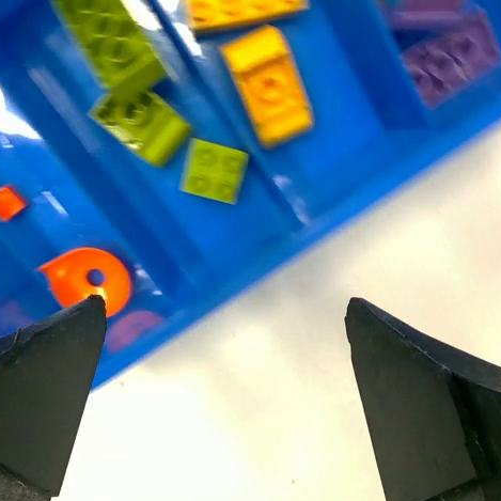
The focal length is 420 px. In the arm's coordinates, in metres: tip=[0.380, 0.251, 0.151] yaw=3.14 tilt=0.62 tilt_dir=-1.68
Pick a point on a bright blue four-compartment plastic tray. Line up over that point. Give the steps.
Bright blue four-compartment plastic tray: at (191, 250)
Going straight down, the gripper lands at: (218, 231)
Offset right in the picture ≈ -0.018 m
Offset up in the picture ≈ -0.013 m
Picture right, in the arm's axes = (cos(yaw), sin(yaw)) = (cos(3.14), sin(3.14)) = (-1.000, 0.002)
Picture up, in the arm's axes = (-sin(yaw), cos(yaw)) = (-0.002, -1.000)
Move = offset right * picture right + offset up * picture up = -0.018 * (-1.000, 0.002) + (-0.013) * (-0.002, -1.000) = (0.018, 0.013) m
New position = tip + move = (0.380, 0.251) + (0.018, 0.013) = (0.398, 0.264) m
Distance to move = sqrt(0.018^2 + 0.013^2) = 0.022 m
Lined up already (within 0.02 m)? 0.022 >= 0.02, so no
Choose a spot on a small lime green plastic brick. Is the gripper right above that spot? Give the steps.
Small lime green plastic brick: at (215, 166)
Going straight down, the gripper lands at: (218, 231)
Offset right in the picture ≈ -0.002 m
Offset up in the picture ≈ 0.043 m
Picture right, in the arm's axes = (cos(yaw), sin(yaw)) = (cos(3.14), sin(3.14)) = (-1.000, 0.002)
Picture up, in the arm's axes = (-sin(yaw), cos(yaw)) = (-0.002, -1.000)
Move = offset right * picture right + offset up * picture up = -0.002 * (-1.000, 0.002) + 0.043 * (-0.002, -1.000) = (0.002, -0.043) m
New position = tip + move = (0.380, 0.251) + (0.002, -0.043) = (0.382, 0.208) m
Distance to move = sqrt(0.002^2 + (-0.043)^2) = 0.043 m
Lined up (within 0.02 m)? 0.043 >= 0.02, so no
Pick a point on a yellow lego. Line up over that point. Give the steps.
Yellow lego: at (260, 61)
Going straight down, the gripper lands at: (218, 231)
Offset right in the picture ≈ 0.024 m
Offset up in the picture ≈ 0.099 m
Picture right, in the arm's axes = (cos(yaw), sin(yaw)) = (cos(3.14), sin(3.14)) = (-1.000, 0.002)
Picture up, in the arm's axes = (-sin(yaw), cos(yaw)) = (-0.002, -1.000)
Move = offset right * picture right + offset up * picture up = 0.024 * (-1.000, 0.002) + 0.099 * (-0.002, -1.000) = (-0.024, -0.099) m
New position = tip + move = (0.380, 0.251) + (-0.024, -0.099) = (0.356, 0.152) m
Distance to move = sqrt((-0.024)^2 + (-0.099)^2) = 0.102 m
Lined up already (within 0.02 m)? 0.102 >= 0.02, so no
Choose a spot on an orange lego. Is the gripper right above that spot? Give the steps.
Orange lego: at (6, 203)
Going straight down, the gripper lands at: (218, 231)
Offset right in the picture ≈ -0.130 m
Offset up in the picture ≈ 0.021 m
Picture right, in the arm's axes = (cos(yaw), sin(yaw)) = (cos(3.14), sin(3.14)) = (-1.000, 0.002)
Picture up, in the arm's axes = (-sin(yaw), cos(yaw)) = (-0.002, -1.000)
Move = offset right * picture right + offset up * picture up = -0.130 * (-1.000, 0.002) + 0.021 * (-0.002, -1.000) = (0.130, -0.021) m
New position = tip + move = (0.380, 0.251) + (0.130, -0.021) = (0.510, 0.230) m
Distance to move = sqrt(0.130^2 + (-0.021)^2) = 0.132 m
Lined up (within 0.02 m)? 0.132 >= 0.02, so no
